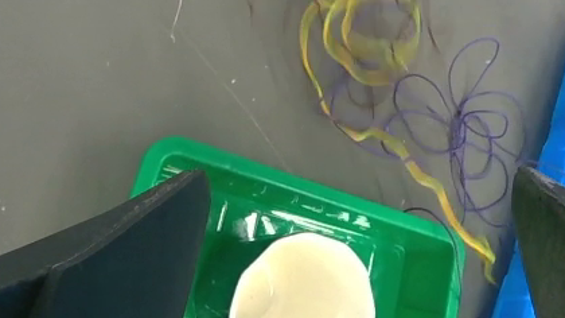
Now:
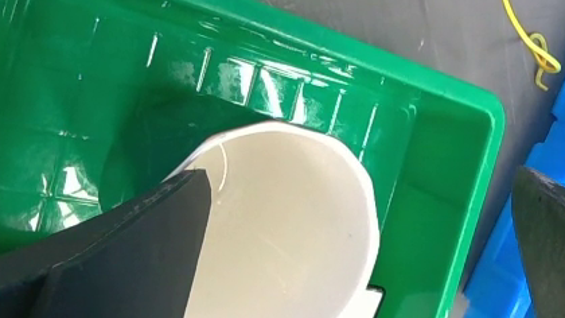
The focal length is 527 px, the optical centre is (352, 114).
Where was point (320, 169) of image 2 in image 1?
[336, 266]
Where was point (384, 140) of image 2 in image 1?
[382, 274]
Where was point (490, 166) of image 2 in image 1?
[458, 282]
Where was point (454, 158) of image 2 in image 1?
[432, 280]
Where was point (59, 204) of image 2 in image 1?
out of view
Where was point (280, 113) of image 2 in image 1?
hidden
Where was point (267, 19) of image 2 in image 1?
[298, 185]
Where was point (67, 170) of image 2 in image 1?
hidden
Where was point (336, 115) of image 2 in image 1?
hidden
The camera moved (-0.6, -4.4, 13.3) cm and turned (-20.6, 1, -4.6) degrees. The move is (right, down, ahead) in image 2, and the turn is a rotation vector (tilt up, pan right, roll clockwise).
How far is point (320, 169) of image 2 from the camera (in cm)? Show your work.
Match in image 1: (336, 266)
Lens distortion: small
With the camera's turn undone = (336, 266) rotated by (20.6, -1, 4.6) degrees = (323, 71)
Shift in y = 71 - 169 = -98 px
Pixels from centre = 71 - 114 = -43 px
Depth = (focal length × move down - pixels from centre × move ahead) / shift = (527 × (-4.4) - (-43) × 13.3) / (-98) = (-2318.8 - (-571.9)) / (-98) = -1746.9 / (-98) = 17.8 cm
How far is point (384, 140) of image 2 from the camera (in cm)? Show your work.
Match in image 1: (382, 274)
Lens distortion: small
With the camera's turn undone = (382, 274) rotated by (20.6, -1, 4.6) degrees = (367, 81)
Shift in y = 81 - 140 = -59 px
Pixels from centre = 81 - 114 = -33 px
Depth = (focal length × move down - pixels from centre × move ahead) / shift = (527 × (-4.4) - (-33) × 13.3) / (-59) = (-2318.8 - (-438.9)) / (-59) = -1879.9 / (-59) = 31.9 cm
